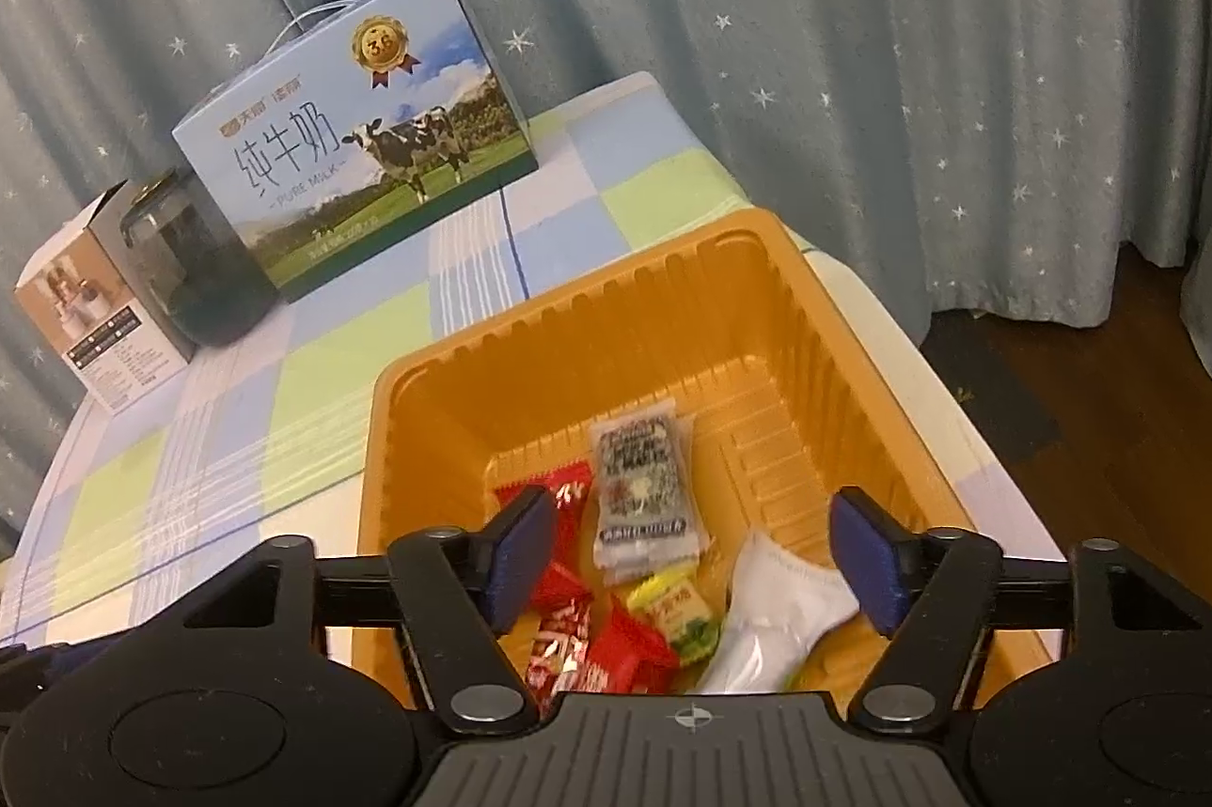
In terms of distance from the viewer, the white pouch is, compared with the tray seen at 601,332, closer.
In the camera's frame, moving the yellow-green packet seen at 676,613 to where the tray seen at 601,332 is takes 3.8 centimeters left, 10.5 centimeters up and 9.3 centimeters forward.
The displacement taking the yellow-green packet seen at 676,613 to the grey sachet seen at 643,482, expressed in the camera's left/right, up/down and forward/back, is 1.5 centimeters left, 4.2 centimeters up and 4.5 centimeters forward.
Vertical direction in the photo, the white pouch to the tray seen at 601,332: up.
